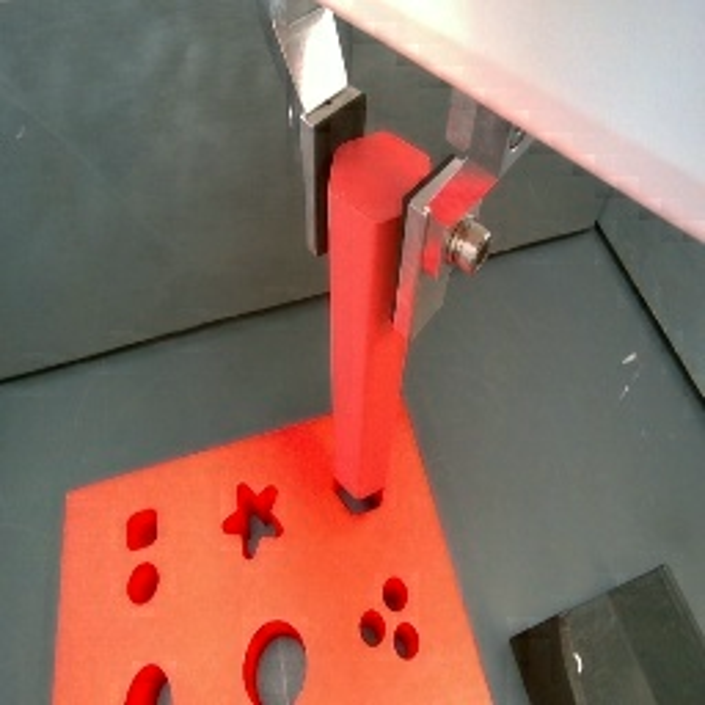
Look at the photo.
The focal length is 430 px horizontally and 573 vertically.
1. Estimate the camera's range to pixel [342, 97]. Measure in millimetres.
131
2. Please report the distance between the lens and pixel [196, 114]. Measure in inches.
14
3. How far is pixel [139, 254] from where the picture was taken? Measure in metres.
0.36
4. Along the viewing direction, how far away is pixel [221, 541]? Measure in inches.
10
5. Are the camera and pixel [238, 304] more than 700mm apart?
No
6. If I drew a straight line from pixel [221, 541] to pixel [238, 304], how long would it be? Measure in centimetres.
17
